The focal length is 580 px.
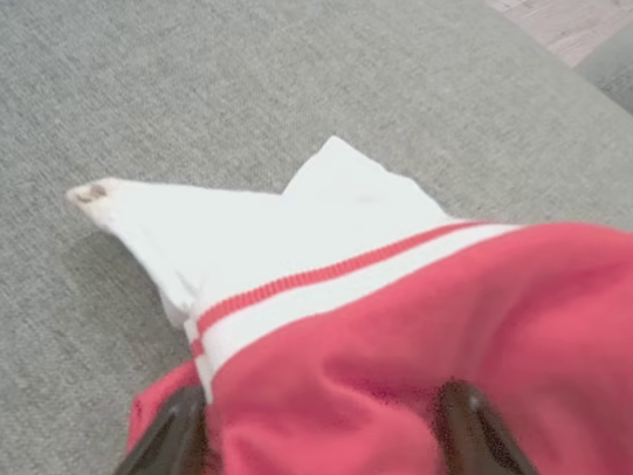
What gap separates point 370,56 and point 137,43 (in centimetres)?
7.5

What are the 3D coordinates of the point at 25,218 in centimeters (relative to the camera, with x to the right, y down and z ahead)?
(-6.8, -0.4, 13.7)

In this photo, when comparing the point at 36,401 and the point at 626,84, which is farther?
the point at 626,84

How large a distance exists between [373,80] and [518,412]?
5.19 inches

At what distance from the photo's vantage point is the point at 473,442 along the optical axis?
3.24 inches

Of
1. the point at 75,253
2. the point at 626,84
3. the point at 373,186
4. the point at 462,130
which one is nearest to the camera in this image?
the point at 75,253

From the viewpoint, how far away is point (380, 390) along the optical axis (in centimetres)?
9.0

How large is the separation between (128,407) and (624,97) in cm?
36.8

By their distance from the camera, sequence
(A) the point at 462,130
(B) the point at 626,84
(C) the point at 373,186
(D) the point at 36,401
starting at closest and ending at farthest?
(D) the point at 36,401 → (C) the point at 373,186 → (A) the point at 462,130 → (B) the point at 626,84

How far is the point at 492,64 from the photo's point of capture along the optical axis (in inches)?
9.06

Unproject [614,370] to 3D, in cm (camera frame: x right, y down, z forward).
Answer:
(4.7, 2.1, 8.9)

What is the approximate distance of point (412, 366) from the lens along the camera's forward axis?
0.092 meters

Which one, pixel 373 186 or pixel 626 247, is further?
pixel 373 186

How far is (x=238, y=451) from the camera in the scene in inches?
3.19

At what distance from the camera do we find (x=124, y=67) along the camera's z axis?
0.578ft

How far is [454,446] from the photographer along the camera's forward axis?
3.29 inches

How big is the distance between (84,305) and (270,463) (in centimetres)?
6.7

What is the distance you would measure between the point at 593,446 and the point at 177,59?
0.153m

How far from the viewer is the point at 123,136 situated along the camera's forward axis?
15.9 cm

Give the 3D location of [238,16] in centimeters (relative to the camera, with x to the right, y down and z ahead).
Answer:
(-2.5, -7.0, 20.4)

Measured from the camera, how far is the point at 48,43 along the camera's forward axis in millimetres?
176

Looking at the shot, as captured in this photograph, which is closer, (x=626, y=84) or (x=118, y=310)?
(x=118, y=310)

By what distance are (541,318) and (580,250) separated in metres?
0.013
